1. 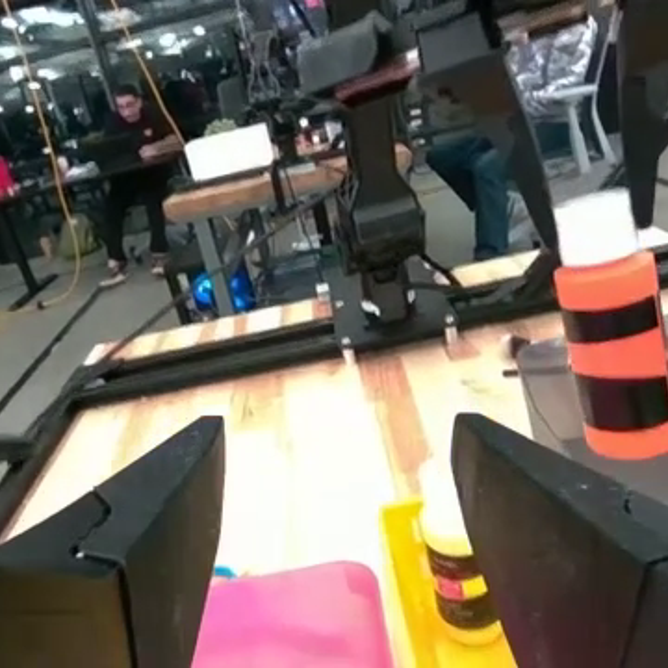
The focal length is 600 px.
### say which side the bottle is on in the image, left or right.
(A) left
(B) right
(B) right

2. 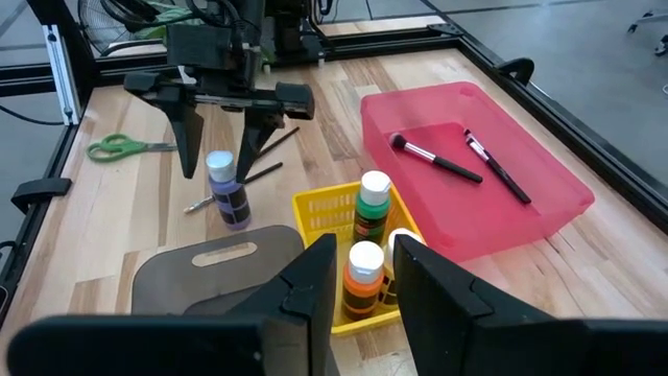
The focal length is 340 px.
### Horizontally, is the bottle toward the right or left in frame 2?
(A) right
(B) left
(B) left

